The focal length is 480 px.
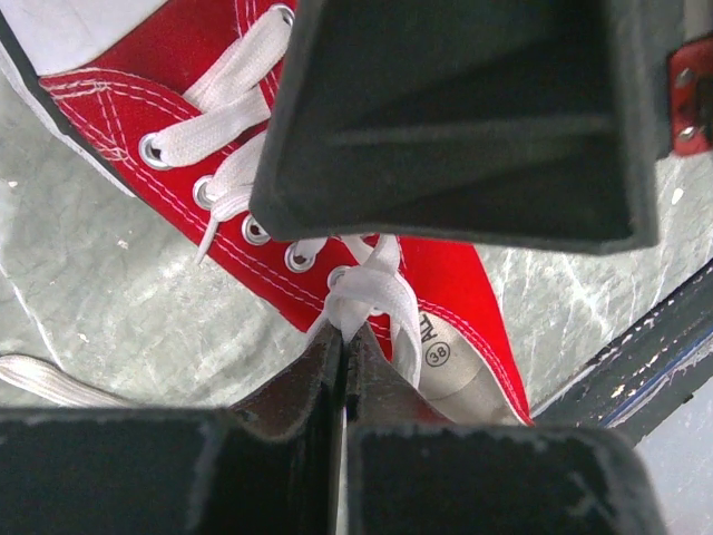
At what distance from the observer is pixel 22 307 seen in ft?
0.540

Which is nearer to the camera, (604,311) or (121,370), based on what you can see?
(121,370)

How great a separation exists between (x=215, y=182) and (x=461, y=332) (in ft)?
0.328

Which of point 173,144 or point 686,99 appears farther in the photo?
point 173,144

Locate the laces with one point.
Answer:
[233,100]

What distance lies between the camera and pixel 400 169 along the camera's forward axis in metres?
0.088

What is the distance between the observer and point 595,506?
30 mm

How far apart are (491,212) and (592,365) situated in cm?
27.9

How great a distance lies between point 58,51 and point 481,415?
0.566 ft

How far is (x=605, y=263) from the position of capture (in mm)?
283

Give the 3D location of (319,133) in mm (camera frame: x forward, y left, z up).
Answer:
(87, 7, 24)

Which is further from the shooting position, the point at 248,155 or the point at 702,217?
the point at 702,217

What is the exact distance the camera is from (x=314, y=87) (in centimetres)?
8.1

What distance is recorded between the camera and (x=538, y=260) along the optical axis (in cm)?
25.8

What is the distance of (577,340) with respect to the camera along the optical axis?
0.301m

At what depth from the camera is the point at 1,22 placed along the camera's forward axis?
106 mm

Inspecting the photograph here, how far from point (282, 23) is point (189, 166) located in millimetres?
44

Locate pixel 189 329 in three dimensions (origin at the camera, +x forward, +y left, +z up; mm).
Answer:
(192, 66, -24)
